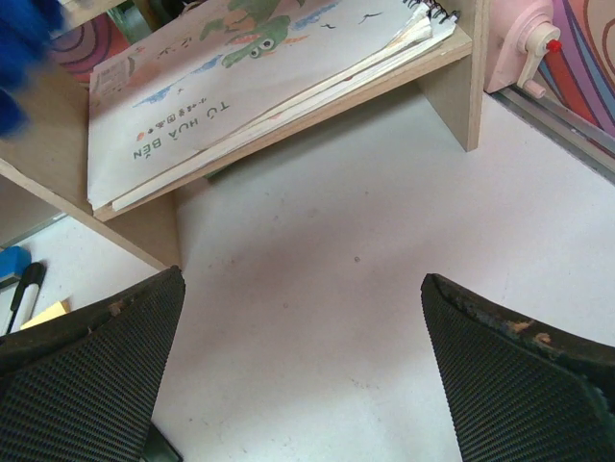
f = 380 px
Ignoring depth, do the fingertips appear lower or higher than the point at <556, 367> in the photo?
higher
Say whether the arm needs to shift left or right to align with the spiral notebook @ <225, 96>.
left
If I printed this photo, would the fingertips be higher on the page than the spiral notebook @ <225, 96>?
no
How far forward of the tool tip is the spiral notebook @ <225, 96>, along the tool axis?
18.2 cm
